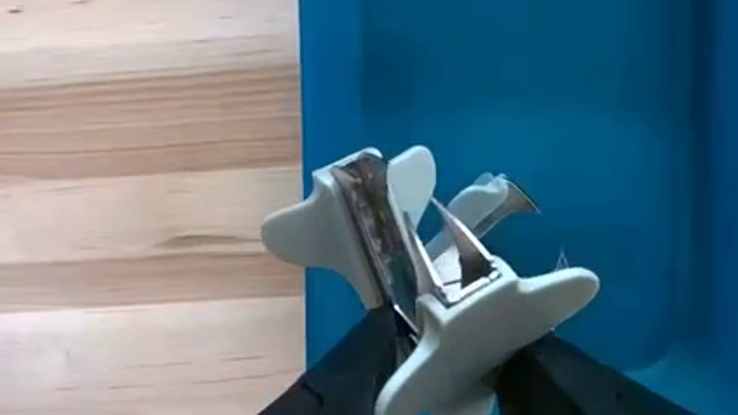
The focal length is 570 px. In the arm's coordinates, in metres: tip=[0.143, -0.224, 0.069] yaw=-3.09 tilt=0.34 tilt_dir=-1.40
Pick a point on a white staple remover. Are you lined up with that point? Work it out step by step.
White staple remover: pixel (423, 267)
Where the gripper would land: (450, 330)
Gap right in the picture ≈ -0.005 m
Gap up in the picture ≈ 0.013 m
Picture right, in the arm's axes = (cos(yaw), sin(yaw)) = (cos(-3.09), sin(-3.09)) = (-0.999, -0.052)
Picture up, in the arm's axes = (-sin(yaw), cos(yaw)) = (0.052, -0.999)
Move = gap right × picture right + gap up × picture up = -0.005 × (-0.999, -0.052) + 0.013 × (0.052, -0.999) = (0.006, -0.013) m
Goal = tip + move = (0.143, -0.224) + (0.006, -0.013) = (0.149, -0.237) m
Distance to move = √(0.006² + (-0.013)²) = 0.014 m
Lined up (within 0.02 m)? 0.014 < 0.02, so yes
